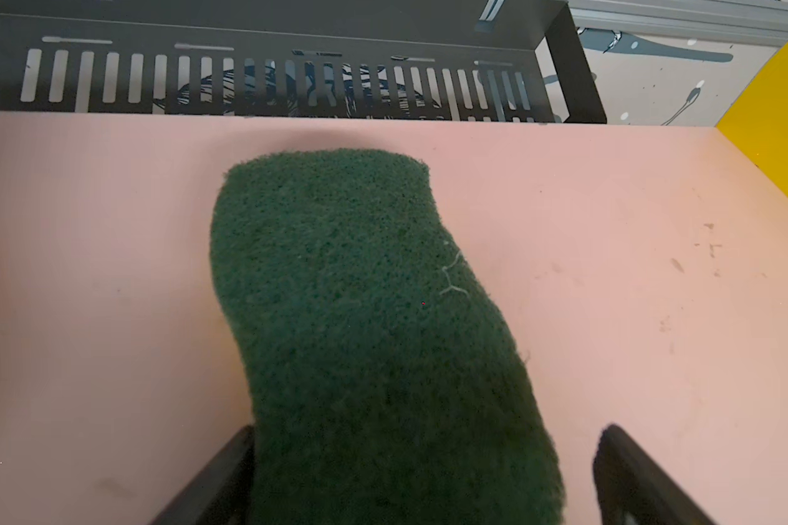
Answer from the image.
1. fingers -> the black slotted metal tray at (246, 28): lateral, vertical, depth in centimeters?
It's 13.3 cm to the left, 5.7 cm up and 26.9 cm forward.
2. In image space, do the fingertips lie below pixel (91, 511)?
No.
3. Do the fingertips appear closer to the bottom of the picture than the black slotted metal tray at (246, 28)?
Yes.
